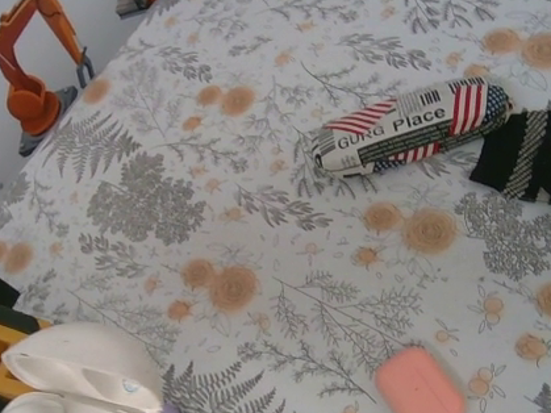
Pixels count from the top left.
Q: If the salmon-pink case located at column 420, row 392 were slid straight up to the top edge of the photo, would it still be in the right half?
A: Yes.
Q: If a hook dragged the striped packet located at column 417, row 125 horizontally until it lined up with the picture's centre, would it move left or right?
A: Left.
